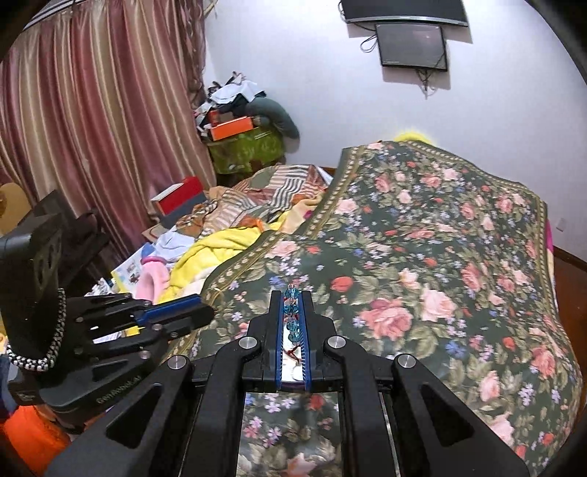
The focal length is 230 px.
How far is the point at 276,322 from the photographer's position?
0.316ft

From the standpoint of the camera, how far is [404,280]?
274 mm

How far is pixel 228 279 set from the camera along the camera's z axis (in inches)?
14.33

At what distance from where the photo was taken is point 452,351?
0.591 ft

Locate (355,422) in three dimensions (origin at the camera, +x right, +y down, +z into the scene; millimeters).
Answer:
(20, 52, 48)

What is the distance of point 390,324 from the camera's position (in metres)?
0.231

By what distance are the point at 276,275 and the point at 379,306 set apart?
15.9 centimetres

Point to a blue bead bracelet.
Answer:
[292,316]

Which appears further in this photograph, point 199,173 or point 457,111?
point 199,173

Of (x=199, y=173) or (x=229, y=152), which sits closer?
(x=229, y=152)

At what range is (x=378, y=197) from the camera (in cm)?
55.3

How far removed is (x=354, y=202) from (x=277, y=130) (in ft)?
4.496

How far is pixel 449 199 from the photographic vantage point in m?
0.483

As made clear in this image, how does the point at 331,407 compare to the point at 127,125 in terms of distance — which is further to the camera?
the point at 127,125

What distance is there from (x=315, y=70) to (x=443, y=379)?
1670mm

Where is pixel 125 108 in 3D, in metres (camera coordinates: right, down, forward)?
(-1.191, -0.998, 1.143)

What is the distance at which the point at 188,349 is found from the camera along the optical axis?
293 mm

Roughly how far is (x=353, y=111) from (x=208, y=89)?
3.630 ft
